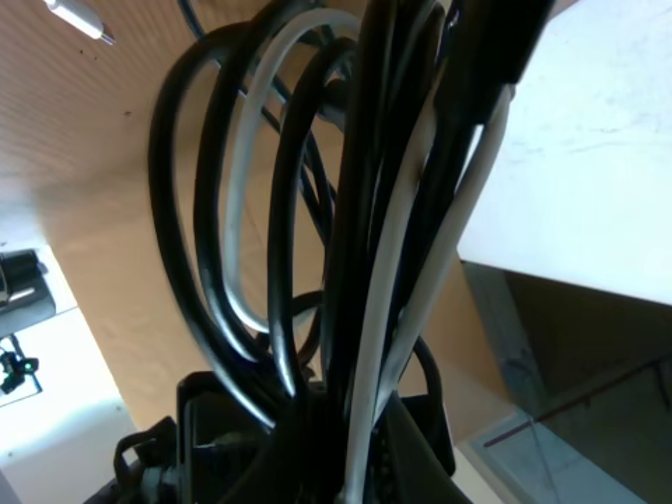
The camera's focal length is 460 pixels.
The depth of the surface at x=392, y=86 is 2.9 inches.
The surface at x=548, y=235 appears at a camera distance of 27.3 inches.
The surface at x=476, y=360 appears at a camera distance of 45.8 inches.
The actual distance between the surface at x=476, y=360 and the surface at x=548, y=235 is close to 22.1 inches.
The depth of the surface at x=555, y=415 is 88.9 inches.
